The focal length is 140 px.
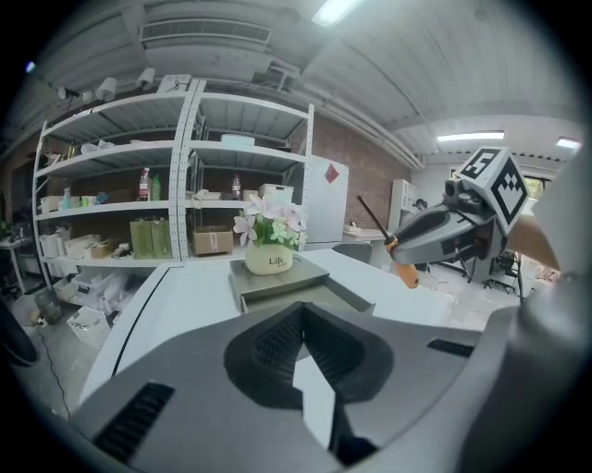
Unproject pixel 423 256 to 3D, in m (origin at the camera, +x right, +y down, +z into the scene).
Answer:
(0.142, 0.023, 0.126)

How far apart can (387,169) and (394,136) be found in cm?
85.2

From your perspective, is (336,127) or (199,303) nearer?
(199,303)

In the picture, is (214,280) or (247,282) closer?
(247,282)

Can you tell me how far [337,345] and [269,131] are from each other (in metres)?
1.82

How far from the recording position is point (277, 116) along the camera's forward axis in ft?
3.43

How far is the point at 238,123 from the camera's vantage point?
1133 mm

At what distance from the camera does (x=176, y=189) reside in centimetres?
73.8

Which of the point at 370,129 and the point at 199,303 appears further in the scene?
the point at 370,129

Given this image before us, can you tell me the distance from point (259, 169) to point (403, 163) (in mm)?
3781

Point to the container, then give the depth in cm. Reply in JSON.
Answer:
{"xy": [278, 293], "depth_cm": 31.9}

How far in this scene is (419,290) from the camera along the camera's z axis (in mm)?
352

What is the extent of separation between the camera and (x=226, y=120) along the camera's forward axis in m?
1.06

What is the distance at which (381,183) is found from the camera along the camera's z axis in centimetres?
263.4

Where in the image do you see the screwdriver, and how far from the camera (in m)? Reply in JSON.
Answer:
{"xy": [408, 273], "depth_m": 0.161}

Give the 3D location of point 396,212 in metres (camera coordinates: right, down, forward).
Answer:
(2.244, -0.527, 2.770)

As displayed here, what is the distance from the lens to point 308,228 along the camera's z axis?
1.34 meters

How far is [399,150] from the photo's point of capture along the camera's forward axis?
2.35 metres

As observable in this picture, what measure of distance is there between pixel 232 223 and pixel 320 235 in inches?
39.88
